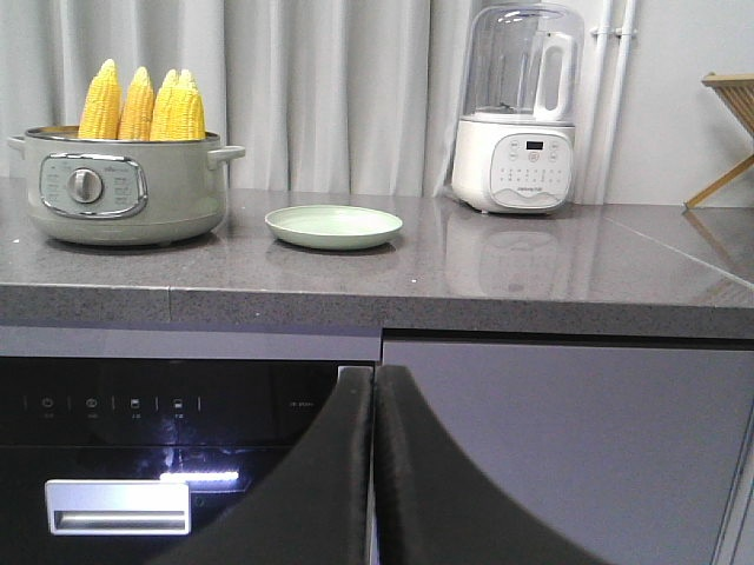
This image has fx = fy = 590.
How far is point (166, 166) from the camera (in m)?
0.708
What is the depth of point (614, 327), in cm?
66.2
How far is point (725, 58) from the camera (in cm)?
121.4
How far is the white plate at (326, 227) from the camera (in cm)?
84.0
